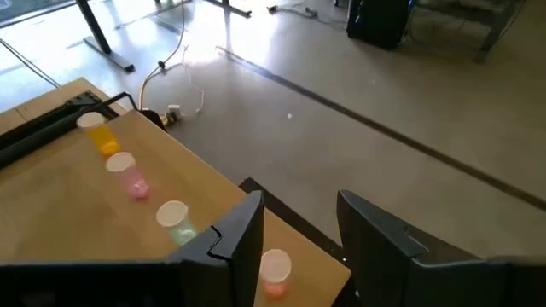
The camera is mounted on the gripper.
Gripper aimed at the red bottle at [275, 272], within 5 cm?
nope
tcp to the red bottle at [275, 272] along the approach axis, how far
A rough figure will do.
Around 8 cm to go.
